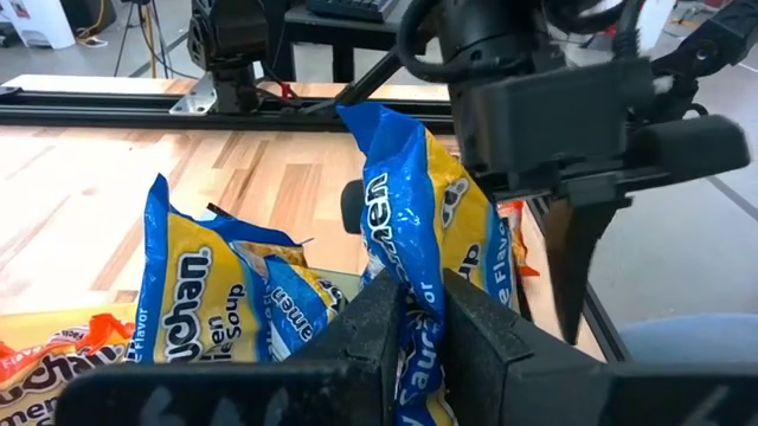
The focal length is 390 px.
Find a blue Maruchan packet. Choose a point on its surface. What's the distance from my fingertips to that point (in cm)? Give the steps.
Where the fingertips would meet: at (418, 284), depth ≈ 11.0 cm
Blue Maruchan packet: at (219, 259), depth ≈ 16.0 cm
Forward = object depth − fingertip depth = 16.0 − 11.0 = 5.0 cm
Right of the fingertips ≈ -7.8 cm
Down from the fingertips ≈ -0.1 cm
Straight-line distance = √(forward² + right² + down²) = √(5.0² + (-7.8)² + (-0.1)²) = 9.3 cm
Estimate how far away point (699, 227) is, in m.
1.65
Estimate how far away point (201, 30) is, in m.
0.44
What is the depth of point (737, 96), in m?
2.71
